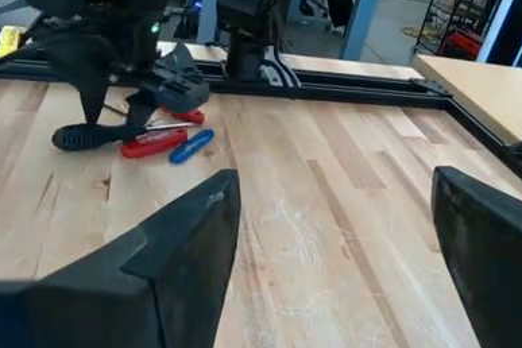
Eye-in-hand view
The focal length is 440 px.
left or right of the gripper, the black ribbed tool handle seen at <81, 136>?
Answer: left
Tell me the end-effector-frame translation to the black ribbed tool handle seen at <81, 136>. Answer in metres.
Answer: left by 0.231m; down by 0.125m; forward by 0.320m
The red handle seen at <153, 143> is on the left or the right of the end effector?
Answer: left
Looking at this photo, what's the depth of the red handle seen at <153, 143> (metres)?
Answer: 0.480m
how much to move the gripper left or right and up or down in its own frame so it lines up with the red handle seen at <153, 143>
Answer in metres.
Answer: left by 0.165m; down by 0.143m
